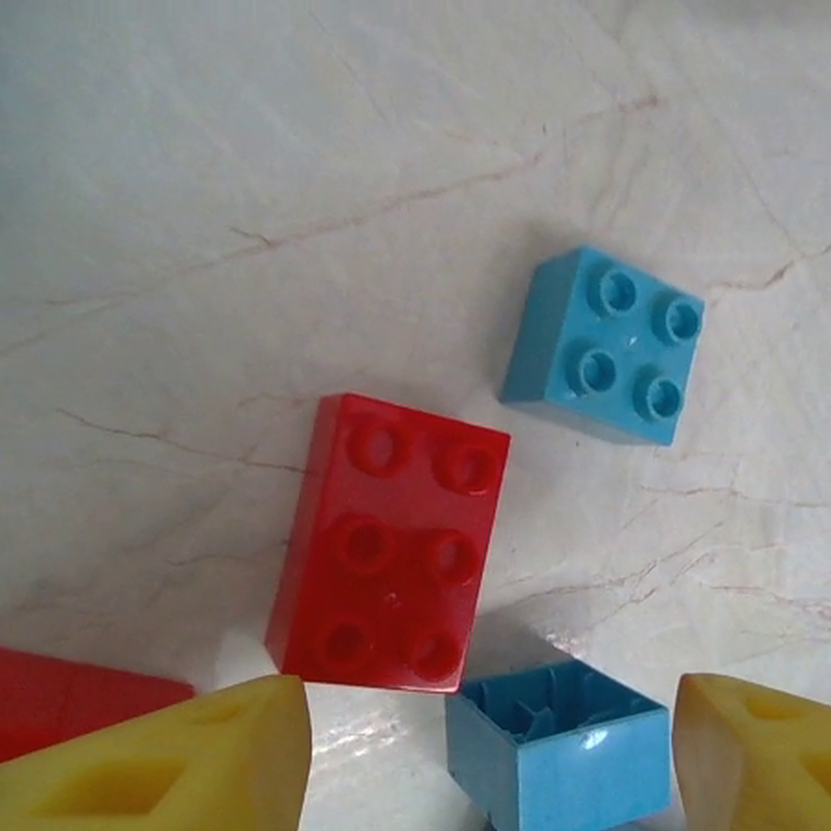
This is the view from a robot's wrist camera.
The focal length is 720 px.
For the blue brick at (554, 749) to get to the red brick at (389, 540), it must be dragged across the image to the left.
Sliding the red brick at (389, 540) over to the blue brick at (554, 749) would move it in the image in this vertical direction: down.
